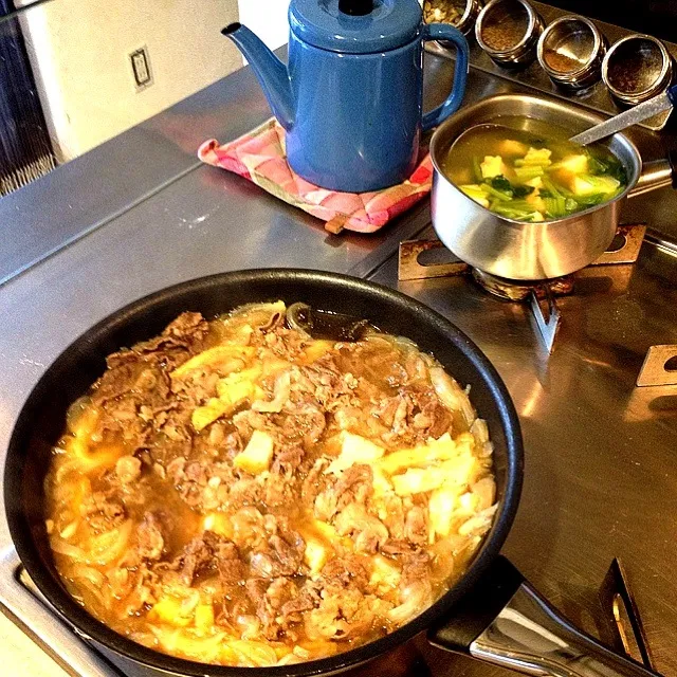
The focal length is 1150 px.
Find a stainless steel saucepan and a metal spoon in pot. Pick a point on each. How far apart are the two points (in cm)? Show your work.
Stainless steel saucepan: pixel (519, 236), depth ≈ 87.6 cm
Metal spoon in pot: pixel (628, 117), depth ≈ 93.9 cm
Difference across the image ≈ 14.2 cm
Depth difference = 93.9 - 87.6 = 6.3 cm
Straight-line distance = sqrt(difference across the image^2 + depth difference^2) = sqrt(14.2^2 + 6.3^2) = 15.5 cm
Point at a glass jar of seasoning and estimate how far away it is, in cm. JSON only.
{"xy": [572, 52], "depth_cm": 114.6}
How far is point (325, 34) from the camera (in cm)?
93.4
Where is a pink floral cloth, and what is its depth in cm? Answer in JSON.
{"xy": [306, 195], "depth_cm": 102.8}
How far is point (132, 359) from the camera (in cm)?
84.6
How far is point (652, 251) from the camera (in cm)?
100.2
